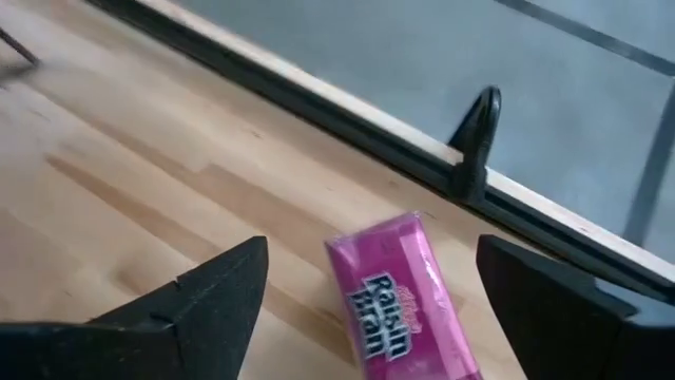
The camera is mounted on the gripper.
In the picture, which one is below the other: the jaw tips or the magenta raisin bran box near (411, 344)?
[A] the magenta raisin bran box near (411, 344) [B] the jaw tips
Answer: [A]
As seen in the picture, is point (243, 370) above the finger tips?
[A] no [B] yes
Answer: [A]
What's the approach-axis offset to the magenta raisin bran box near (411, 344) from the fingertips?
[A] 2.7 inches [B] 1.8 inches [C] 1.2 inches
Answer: [C]
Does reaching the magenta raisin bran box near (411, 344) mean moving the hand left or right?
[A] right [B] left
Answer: [A]
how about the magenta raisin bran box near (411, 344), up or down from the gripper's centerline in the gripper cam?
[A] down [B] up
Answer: [A]
